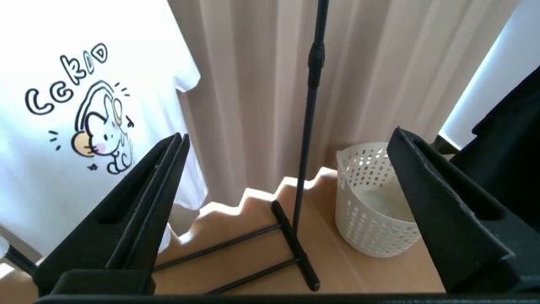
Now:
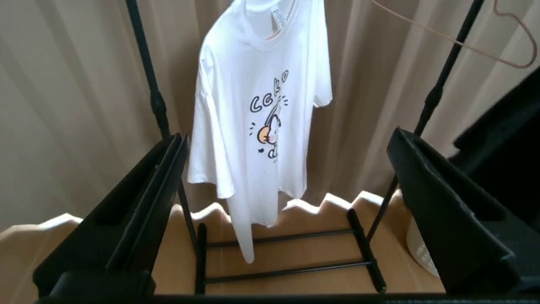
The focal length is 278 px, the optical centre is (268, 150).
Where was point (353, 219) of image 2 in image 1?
[278, 212]
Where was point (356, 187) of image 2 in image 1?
[272, 173]
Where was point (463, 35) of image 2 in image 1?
out of view
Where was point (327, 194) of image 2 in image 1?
[247, 189]
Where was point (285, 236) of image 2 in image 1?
[203, 250]
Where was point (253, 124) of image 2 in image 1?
[54, 133]
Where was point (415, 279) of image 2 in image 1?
[349, 264]
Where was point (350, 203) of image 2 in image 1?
[273, 195]
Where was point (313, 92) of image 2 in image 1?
[170, 72]
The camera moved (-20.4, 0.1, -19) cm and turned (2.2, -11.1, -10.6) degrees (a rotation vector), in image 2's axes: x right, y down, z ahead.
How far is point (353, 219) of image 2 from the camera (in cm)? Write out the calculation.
Same point in image 1: (278, 212)
Lens distortion: small
Corrected for the turn = (278, 212) rotated by (-2.2, 11.1, 10.6) degrees = (320, 231)
Parallax in x = 320 - 353 = -33 px
Pixels from centre = 320 - 268 = 52 px
Depth = (focal length · move right - pixels from centre · move ahead) / parallax = (278 · (-20.4) - 52 · (-19)) / (-33) = (-5671.2 - (-988)) / (-33) = -4683.2 / (-33) = 141.9 cm
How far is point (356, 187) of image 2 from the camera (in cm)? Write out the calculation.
Same point in image 1: (272, 173)
Lens distortion: small
Corrected for the turn = (272, 173) rotated by (-2.2, 11.1, 10.6) degrees = (321, 190)
Parallax in x = 321 - 356 = -35 px
Pixels from centre = 321 - 268 = 53 px
Depth = (focal length · move right - pixels from centre · move ahead) / parallax = (278 · (-20.4) - 53 · (-19)) / (-35) = (-5671.2 - (-1007)) / (-35) = -4664.2 / (-35) = 133.3 cm
